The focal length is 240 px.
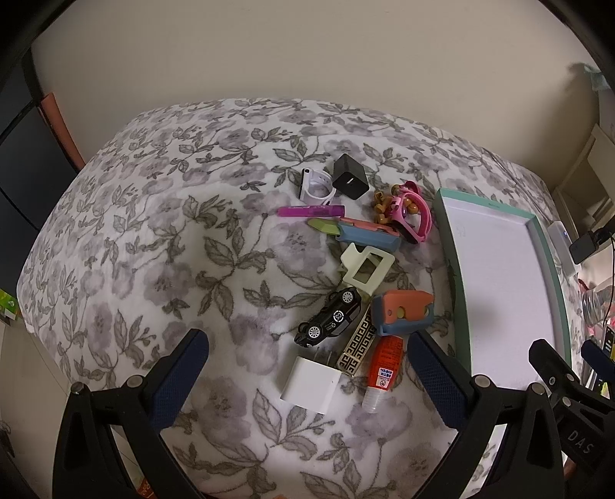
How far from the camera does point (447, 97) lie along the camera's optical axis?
1.158 ft

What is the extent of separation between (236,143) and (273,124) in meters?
0.087

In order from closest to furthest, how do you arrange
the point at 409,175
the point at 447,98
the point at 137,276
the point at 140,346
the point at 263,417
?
the point at 263,417 → the point at 140,346 → the point at 137,276 → the point at 409,175 → the point at 447,98

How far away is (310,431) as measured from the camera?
0.586ft

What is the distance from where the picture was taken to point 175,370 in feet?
0.245

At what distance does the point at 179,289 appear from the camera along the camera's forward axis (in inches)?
9.64

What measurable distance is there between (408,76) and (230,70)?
426 millimetres

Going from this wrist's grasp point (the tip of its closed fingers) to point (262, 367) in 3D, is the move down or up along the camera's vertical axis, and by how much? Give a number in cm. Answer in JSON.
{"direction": "down", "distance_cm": 6.5}

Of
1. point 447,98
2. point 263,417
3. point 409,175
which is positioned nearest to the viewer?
point 263,417

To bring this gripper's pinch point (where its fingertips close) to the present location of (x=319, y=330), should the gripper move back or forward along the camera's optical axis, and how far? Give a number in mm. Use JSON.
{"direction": "forward", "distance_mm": 65}

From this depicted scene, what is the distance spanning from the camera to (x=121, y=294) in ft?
0.789

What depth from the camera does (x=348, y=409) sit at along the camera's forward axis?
0.188 meters

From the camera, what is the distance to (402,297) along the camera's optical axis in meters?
0.202

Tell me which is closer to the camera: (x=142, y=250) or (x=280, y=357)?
(x=280, y=357)

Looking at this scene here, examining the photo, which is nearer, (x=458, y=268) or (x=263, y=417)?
(x=263, y=417)

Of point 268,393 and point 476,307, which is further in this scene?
point 476,307

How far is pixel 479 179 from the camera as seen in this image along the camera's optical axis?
13.21 inches

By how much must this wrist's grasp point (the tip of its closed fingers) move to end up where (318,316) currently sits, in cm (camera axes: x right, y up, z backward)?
(1.1, -1.3, -8.0)

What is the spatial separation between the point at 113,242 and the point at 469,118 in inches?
29.48

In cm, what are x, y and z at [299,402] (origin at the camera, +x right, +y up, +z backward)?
(-0.6, -11.4, -17.1)

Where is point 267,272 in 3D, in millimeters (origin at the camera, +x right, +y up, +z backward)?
(-42, -10, -256)

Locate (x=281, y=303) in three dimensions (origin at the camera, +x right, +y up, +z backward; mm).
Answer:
(-26, -40, -239)

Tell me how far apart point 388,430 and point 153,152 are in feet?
1.998

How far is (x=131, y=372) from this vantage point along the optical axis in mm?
195

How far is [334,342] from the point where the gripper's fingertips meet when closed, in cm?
10.2

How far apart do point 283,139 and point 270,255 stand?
23.7cm

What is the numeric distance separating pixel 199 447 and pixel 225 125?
53.6cm
